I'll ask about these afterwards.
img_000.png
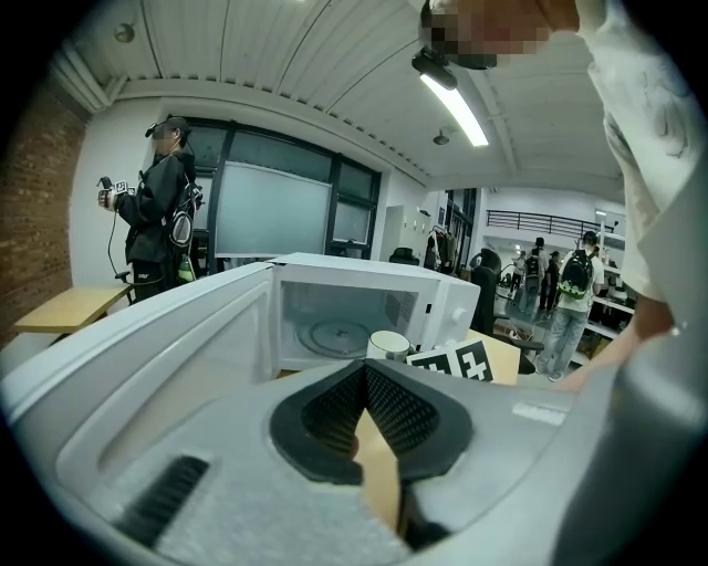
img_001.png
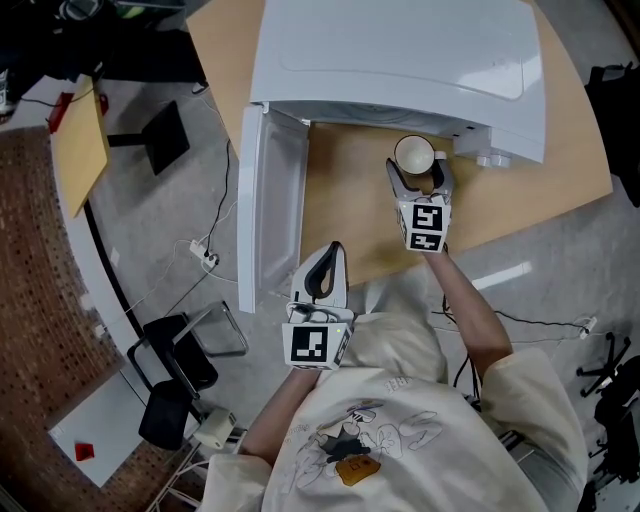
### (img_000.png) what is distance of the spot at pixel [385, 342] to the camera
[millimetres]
Looks like 310 millimeters.

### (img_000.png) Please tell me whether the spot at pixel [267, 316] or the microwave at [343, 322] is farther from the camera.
The microwave at [343, 322] is farther.

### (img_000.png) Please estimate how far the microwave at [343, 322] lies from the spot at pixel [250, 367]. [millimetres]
Estimated: 355 millimeters.

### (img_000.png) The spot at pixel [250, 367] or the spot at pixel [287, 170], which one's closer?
The spot at pixel [250, 367], I think.

